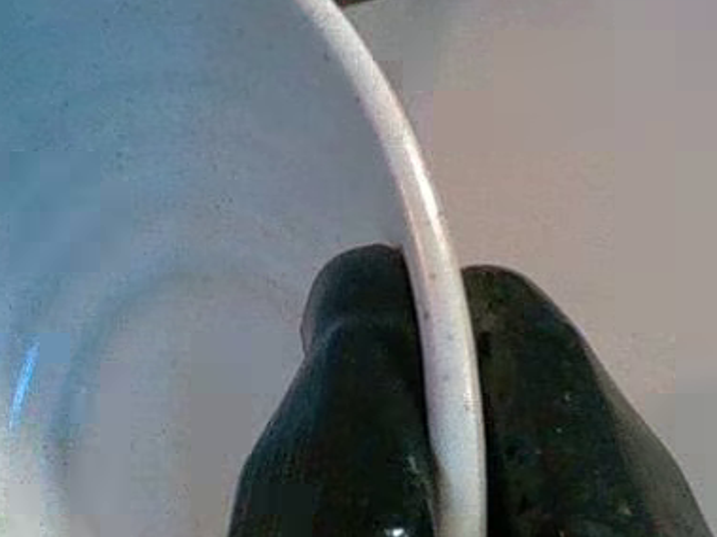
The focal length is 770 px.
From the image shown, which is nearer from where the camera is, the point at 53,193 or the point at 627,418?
the point at 627,418

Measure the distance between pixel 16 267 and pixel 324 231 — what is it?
0.07m

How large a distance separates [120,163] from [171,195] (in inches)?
0.44

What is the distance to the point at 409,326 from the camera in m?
0.07

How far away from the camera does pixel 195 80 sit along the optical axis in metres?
0.12

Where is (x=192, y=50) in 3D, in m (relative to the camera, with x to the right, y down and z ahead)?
(-0.025, -0.033, 0.115)

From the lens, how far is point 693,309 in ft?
0.98

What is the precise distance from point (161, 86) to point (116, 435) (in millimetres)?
66

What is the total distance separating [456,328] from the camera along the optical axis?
0.221 ft

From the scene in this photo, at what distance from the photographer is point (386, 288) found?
0.245 ft

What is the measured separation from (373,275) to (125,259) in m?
0.08

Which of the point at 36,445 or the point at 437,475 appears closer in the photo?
the point at 437,475

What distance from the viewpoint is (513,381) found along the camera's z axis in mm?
67

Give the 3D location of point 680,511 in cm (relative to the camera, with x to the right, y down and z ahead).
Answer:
(2.5, 1.9, 6.0)

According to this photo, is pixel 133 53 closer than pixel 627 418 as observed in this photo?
No

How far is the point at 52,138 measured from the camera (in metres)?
0.14

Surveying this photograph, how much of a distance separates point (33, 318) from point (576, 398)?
120mm

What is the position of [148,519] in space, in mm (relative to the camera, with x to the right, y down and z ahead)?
(-37, 45, 140)

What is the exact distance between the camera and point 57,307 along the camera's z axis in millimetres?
152

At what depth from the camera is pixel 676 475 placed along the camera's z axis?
0.06m
